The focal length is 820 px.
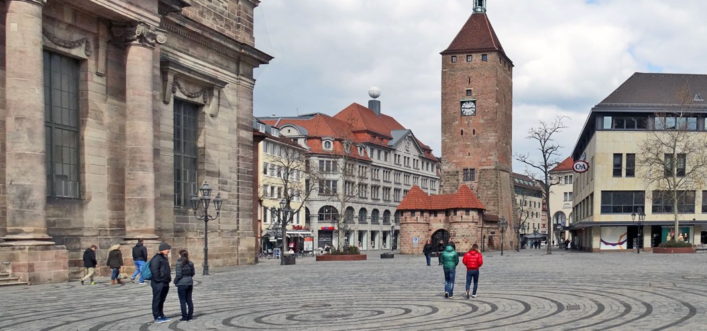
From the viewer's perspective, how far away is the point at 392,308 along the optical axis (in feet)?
57.7

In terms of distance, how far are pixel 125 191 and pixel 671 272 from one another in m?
21.1

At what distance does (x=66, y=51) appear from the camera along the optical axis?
1183 inches

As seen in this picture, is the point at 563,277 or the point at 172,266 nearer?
the point at 563,277

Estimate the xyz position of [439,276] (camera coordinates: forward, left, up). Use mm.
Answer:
(31184, -3257, -4228)

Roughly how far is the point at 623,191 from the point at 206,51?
1839 inches

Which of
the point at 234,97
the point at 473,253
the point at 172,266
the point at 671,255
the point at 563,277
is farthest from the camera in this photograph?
the point at 671,255

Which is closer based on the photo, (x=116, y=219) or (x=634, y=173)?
(x=116, y=219)

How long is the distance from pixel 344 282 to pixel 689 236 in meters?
55.3

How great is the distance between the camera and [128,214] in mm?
31886

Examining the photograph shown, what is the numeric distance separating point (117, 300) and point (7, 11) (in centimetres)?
1135

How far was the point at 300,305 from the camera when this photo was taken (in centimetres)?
1861

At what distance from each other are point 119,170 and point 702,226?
57.6m

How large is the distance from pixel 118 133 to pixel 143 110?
139cm

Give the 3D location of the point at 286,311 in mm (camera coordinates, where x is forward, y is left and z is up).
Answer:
(17361, 1415, -3107)

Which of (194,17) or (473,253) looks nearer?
(473,253)

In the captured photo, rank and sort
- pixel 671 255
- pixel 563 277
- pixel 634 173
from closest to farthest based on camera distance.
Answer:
pixel 563 277 → pixel 671 255 → pixel 634 173

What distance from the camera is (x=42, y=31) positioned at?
2856 centimetres

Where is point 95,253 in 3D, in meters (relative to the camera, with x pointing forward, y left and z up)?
(29.10, 9.16, -3.13)

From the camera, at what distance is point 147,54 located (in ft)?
107

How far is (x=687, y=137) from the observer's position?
70653 millimetres

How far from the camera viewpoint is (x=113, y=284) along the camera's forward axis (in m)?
27.3

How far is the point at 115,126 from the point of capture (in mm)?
32293
